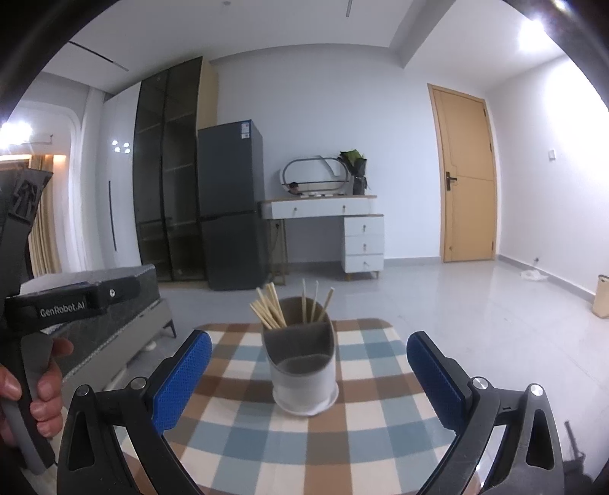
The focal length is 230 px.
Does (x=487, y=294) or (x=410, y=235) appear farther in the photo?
(x=410, y=235)

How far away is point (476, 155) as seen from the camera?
209.4 cm

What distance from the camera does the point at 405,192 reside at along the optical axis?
2.246m

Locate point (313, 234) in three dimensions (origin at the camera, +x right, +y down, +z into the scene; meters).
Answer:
(0.026, -0.303, 2.363)

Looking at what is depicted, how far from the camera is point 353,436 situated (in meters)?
0.287

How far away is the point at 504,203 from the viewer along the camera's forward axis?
2131 mm

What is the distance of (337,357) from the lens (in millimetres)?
499

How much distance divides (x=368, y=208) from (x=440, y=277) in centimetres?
96.4

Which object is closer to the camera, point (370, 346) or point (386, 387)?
point (386, 387)

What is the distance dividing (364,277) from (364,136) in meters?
1.432

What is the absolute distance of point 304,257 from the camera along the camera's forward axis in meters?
2.430

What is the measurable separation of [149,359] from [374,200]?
6.277ft

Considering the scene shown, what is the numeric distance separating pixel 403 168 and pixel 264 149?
1.451 meters

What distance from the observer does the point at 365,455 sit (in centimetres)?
24.8

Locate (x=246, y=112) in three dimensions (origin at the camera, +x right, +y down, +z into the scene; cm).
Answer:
(-66.8, -158.8, 202.7)

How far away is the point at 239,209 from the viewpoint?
69.07 inches

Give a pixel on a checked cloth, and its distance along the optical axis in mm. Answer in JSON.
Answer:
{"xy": [365, 427], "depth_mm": 303}
